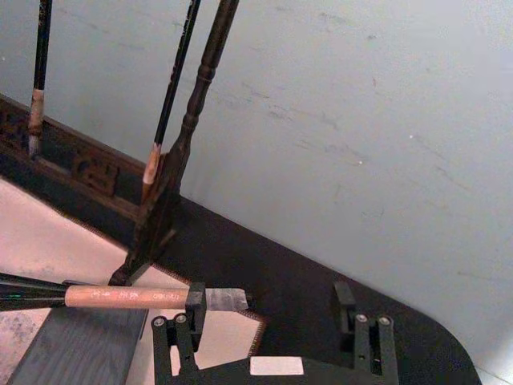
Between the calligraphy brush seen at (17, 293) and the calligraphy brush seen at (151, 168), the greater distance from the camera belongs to the calligraphy brush seen at (151, 168).
